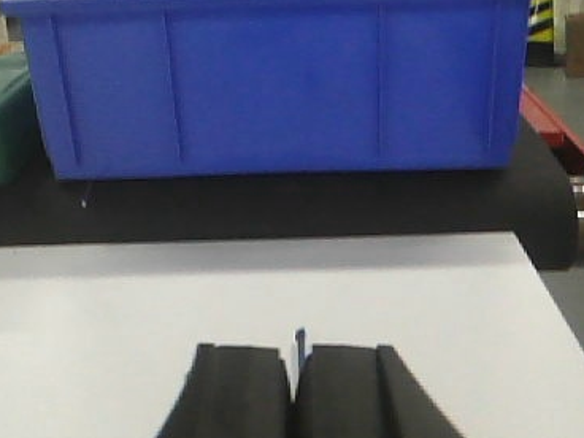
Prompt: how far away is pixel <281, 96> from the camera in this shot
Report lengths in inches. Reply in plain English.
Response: Roughly 27.9 inches from the viewpoint.

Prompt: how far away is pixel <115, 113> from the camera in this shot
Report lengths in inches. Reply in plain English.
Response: Roughly 28.5 inches from the viewpoint.

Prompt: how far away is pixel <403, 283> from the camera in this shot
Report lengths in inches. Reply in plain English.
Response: Roughly 24.5 inches from the viewpoint.

